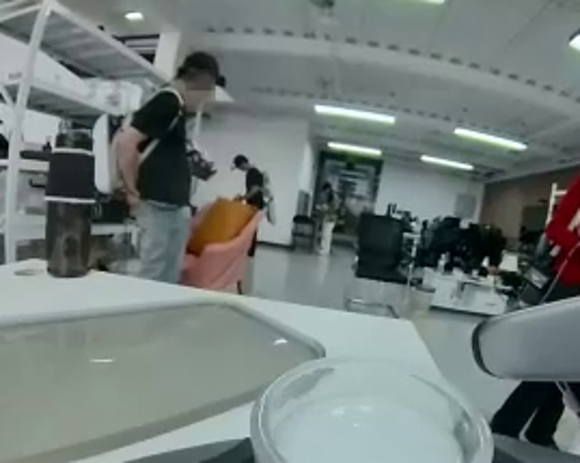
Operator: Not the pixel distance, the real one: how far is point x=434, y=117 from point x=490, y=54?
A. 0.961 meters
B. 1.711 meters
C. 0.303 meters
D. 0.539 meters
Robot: B.
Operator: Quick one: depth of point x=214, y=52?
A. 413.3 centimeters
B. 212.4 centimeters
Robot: A.
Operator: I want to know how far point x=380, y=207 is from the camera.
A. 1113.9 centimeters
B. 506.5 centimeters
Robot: B.
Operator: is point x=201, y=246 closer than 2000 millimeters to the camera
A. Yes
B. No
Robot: B.
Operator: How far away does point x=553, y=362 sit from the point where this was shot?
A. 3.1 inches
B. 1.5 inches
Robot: A.
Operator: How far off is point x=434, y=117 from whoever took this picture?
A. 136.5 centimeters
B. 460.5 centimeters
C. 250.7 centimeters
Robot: B.
